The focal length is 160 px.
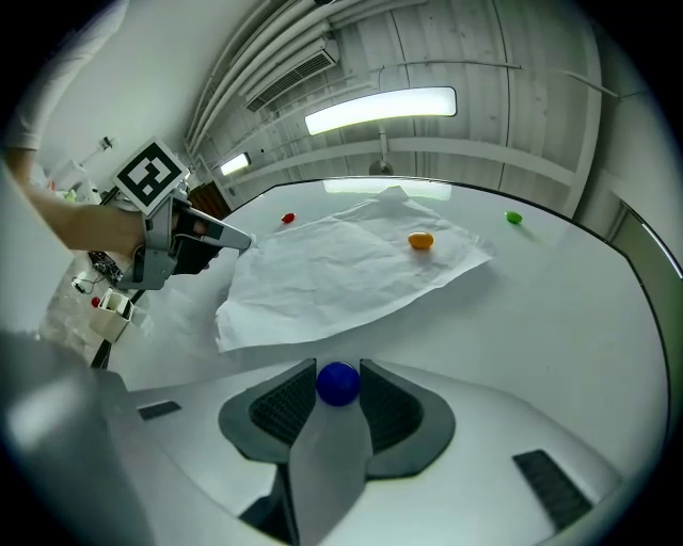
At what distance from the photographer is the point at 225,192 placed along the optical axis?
123.53 inches

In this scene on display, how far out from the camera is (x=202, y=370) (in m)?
0.122

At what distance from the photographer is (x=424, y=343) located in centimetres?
10.5

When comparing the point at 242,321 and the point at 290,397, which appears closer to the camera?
the point at 290,397

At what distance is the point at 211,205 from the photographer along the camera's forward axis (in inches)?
129.95

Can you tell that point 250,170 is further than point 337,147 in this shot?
Yes

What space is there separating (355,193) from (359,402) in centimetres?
36.0

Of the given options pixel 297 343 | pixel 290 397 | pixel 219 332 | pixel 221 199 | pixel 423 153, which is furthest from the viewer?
pixel 221 199

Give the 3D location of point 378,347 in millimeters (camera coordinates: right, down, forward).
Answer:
(29, 53, 112)

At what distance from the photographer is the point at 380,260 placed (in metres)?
0.173

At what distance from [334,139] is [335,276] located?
182.1cm

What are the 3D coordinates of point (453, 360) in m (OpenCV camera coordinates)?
(0.079, 0.059, 0.091)

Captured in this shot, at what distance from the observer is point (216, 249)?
18.2 cm

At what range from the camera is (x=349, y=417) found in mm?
83

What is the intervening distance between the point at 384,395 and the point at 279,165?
258.0cm

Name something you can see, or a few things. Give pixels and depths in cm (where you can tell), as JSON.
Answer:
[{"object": "sheet", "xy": [343, 271], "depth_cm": 17.4}, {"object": "green magnet", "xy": [515, 217]}, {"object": "blue magnet", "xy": [337, 385], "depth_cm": 9.3}]

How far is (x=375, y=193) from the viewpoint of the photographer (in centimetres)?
31.2

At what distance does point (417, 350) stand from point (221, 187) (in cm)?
460.1
